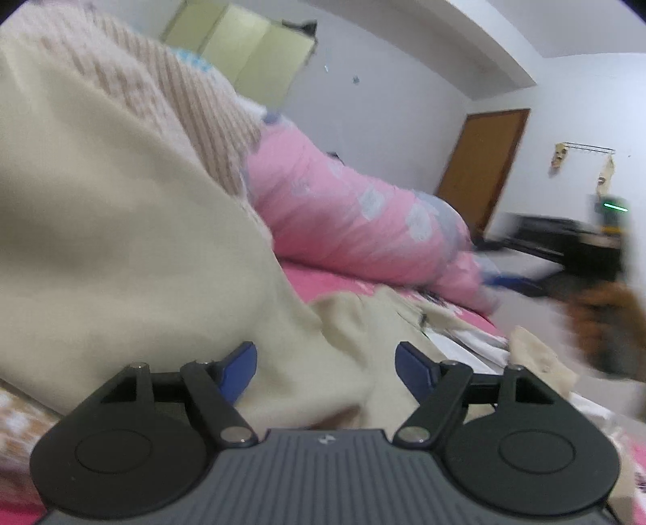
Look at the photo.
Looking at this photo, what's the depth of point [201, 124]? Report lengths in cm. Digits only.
29.5

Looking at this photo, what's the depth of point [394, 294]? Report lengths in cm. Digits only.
50.6

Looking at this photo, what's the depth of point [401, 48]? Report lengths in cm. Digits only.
226.4

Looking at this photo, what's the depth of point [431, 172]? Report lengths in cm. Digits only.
275.8

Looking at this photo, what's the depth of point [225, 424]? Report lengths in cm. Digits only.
6.4

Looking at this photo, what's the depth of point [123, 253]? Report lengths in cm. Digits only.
11.1

